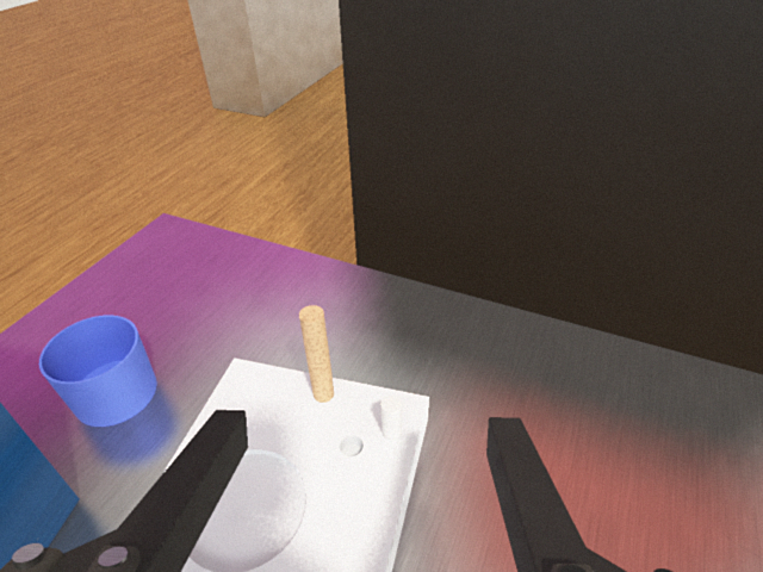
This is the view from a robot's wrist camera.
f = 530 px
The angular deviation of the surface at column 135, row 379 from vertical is 3 degrees.
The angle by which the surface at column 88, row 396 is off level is 87 degrees.
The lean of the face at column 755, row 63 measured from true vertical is 0 degrees.
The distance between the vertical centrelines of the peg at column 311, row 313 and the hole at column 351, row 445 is 3 cm.
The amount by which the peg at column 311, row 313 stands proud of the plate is 6 cm.
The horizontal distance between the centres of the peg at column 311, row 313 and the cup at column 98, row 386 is 12 cm.
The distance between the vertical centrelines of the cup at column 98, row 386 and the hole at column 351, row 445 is 14 cm.
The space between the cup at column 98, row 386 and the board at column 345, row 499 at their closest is 4 cm.
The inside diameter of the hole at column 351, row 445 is 1 cm.
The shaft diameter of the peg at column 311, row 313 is 1 cm.
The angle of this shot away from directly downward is 49 degrees.
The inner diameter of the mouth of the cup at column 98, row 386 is 4 cm.
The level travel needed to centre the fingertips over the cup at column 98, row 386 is 17 cm.
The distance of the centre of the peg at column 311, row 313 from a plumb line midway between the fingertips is 8 cm.
